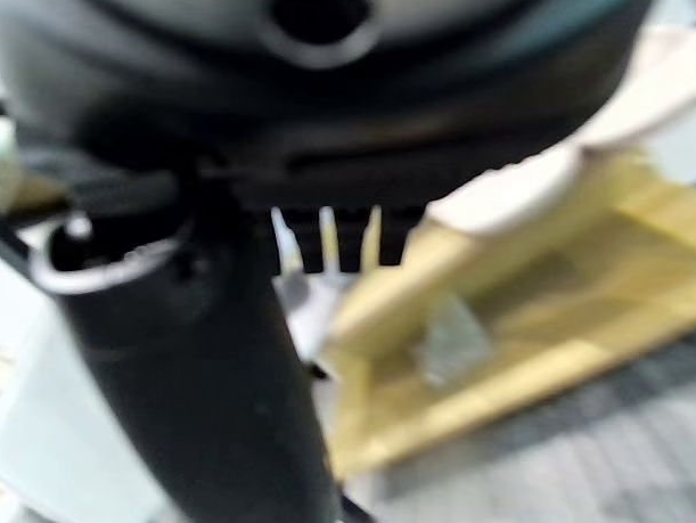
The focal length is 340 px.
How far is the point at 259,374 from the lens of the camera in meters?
0.068

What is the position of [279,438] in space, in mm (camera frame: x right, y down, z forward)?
(-15, 39, 74)

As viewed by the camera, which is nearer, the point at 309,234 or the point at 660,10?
the point at 309,234

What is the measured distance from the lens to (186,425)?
63mm

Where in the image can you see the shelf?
(520, 318)

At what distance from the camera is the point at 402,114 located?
0.048 meters

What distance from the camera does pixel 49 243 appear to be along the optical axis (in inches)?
2.24

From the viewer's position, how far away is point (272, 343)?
7.1 centimetres

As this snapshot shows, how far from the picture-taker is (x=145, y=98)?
4.5 centimetres

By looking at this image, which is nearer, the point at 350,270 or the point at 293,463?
the point at 293,463

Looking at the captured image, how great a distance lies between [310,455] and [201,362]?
4.1cm

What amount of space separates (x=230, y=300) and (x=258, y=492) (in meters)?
0.048

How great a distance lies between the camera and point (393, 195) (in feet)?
0.209

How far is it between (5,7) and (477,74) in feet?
0.183

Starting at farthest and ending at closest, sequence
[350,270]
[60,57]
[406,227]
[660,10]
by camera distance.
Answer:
1. [660,10]
2. [350,270]
3. [406,227]
4. [60,57]

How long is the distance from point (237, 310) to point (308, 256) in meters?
0.073

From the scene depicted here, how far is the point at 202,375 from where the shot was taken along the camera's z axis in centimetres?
6.1

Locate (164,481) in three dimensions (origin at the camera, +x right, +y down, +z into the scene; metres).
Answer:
(-0.039, 0.046, 0.070)
